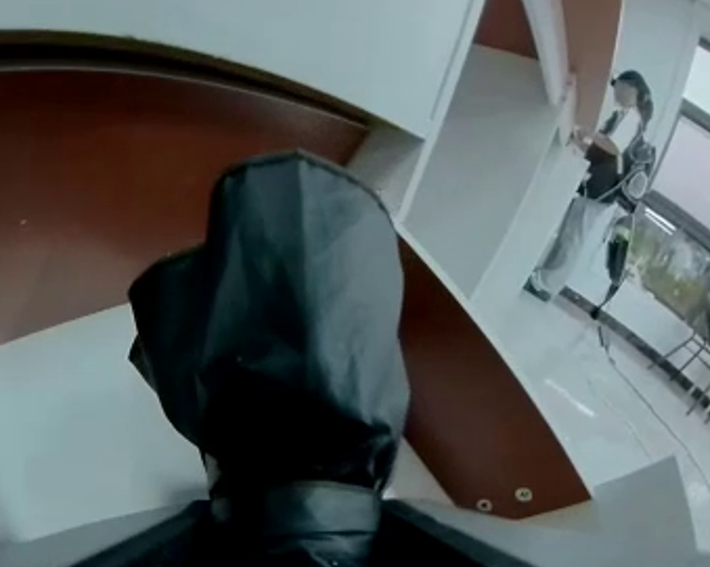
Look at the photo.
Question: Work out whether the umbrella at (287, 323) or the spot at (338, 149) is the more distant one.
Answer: spot at (338, 149)

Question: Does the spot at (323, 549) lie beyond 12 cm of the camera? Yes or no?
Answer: no

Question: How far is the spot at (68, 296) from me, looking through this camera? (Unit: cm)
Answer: 12.9

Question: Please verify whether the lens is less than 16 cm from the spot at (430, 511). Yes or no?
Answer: yes

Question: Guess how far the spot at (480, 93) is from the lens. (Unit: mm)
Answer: 616

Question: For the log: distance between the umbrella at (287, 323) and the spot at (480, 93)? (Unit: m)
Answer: 0.729

